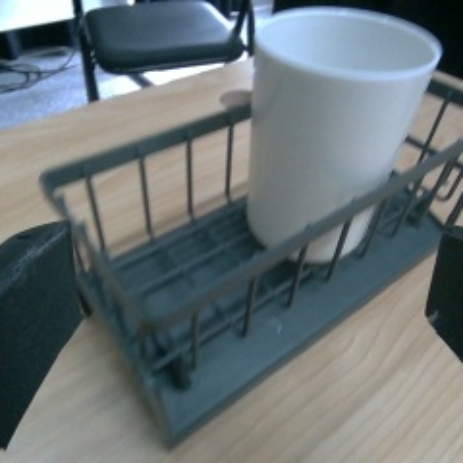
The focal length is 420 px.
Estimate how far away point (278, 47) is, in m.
0.191
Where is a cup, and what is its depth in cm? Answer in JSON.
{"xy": [330, 124], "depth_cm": 15.9}
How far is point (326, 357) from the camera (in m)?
0.235
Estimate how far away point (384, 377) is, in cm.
22.7
